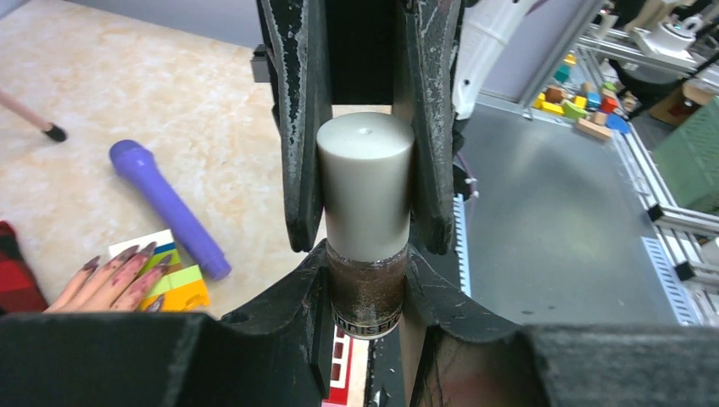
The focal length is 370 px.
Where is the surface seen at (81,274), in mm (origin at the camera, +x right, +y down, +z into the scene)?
(-283, 70, 361)

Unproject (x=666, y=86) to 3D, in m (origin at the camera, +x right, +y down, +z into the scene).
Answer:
(1.040, -0.405, 1.249)

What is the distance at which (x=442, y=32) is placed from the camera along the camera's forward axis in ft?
0.275

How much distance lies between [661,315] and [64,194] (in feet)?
2.837

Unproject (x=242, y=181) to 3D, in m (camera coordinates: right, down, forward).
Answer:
(-0.181, -0.032, 0.537)

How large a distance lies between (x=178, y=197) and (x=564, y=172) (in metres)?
0.683

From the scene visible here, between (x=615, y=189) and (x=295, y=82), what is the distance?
0.822 metres

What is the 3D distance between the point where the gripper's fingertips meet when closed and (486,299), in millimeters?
408

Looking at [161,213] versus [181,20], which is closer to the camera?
[161,213]

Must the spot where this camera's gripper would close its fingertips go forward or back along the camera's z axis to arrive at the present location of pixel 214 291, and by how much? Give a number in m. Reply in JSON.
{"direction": "forward", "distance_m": 0.283}

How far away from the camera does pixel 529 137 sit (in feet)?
2.513

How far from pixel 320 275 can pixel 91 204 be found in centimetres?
49.1

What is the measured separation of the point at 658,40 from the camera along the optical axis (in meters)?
1.159

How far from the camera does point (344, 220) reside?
9.1 centimetres

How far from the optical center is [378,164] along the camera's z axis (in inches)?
3.15

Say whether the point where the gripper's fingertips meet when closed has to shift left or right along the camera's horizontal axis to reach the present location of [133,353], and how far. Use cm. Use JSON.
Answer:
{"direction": "left", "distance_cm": 2.1}

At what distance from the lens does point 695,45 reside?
1.229 metres

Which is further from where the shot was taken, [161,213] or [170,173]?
[170,173]

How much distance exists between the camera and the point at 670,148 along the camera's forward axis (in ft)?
4.740

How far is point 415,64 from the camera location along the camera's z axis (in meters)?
0.083

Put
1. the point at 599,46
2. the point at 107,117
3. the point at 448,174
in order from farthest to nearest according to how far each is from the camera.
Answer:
the point at 599,46 > the point at 107,117 > the point at 448,174

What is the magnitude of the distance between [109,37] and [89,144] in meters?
0.277

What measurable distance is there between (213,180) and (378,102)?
44.1cm

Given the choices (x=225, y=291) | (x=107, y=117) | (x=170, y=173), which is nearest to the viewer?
(x=225, y=291)

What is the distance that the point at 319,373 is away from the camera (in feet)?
0.290

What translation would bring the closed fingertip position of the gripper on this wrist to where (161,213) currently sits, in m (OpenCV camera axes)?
(-0.251, -0.007, 0.299)
